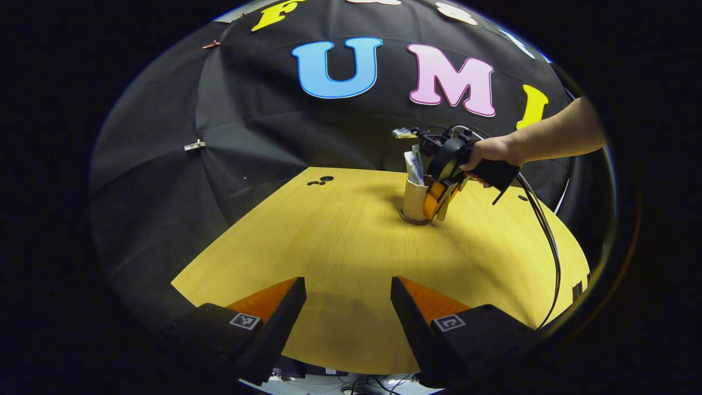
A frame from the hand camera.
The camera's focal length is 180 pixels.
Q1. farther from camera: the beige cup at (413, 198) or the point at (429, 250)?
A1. the beige cup at (413, 198)

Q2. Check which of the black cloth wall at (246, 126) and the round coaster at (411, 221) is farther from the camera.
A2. the black cloth wall

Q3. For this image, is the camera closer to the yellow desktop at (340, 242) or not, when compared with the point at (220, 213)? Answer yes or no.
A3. yes

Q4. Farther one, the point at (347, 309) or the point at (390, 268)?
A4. the point at (390, 268)

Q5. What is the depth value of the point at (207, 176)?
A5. 0.571 metres

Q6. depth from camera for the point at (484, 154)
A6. 0.217 metres

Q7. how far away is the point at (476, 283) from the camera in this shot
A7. 0.211 metres

